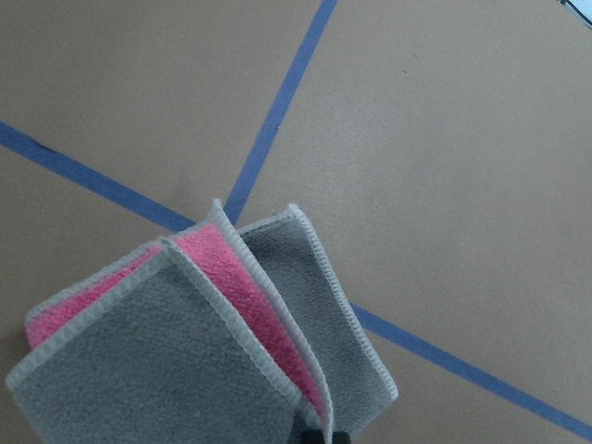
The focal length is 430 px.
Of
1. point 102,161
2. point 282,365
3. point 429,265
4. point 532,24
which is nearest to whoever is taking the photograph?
point 282,365

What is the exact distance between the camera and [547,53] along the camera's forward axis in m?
0.406

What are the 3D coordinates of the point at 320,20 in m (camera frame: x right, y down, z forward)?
(0.017, -0.141, 0.302)

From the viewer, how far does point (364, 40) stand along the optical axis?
0.314 m

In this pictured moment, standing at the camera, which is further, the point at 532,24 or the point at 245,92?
the point at 532,24

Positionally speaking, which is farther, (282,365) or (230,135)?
(230,135)

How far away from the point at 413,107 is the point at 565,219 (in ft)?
0.535

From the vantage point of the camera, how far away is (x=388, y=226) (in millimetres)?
280

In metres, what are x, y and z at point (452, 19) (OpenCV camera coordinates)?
(0.131, -0.169, 0.361)

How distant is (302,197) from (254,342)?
0.104 metres

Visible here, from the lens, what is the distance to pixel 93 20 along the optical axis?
0.236m

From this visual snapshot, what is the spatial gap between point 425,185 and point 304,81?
0.110 metres

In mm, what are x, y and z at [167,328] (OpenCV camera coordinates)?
(-55, 46, 185)

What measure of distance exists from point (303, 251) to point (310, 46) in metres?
0.146

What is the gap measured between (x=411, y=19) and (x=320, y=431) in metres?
0.309

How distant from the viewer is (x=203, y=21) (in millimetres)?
264

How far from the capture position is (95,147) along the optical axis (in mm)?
219

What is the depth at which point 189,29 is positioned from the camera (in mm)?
259

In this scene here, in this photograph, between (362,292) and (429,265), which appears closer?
(362,292)

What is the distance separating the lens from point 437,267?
288 millimetres

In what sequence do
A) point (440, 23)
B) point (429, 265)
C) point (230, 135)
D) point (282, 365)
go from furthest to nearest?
point (440, 23) → point (429, 265) → point (230, 135) → point (282, 365)

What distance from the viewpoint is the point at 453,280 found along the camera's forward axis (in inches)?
11.44
